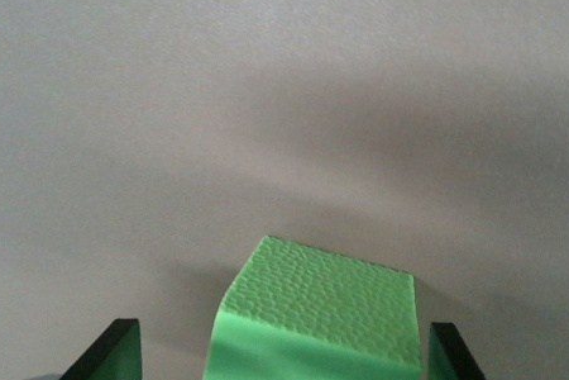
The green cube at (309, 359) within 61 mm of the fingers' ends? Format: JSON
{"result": true}
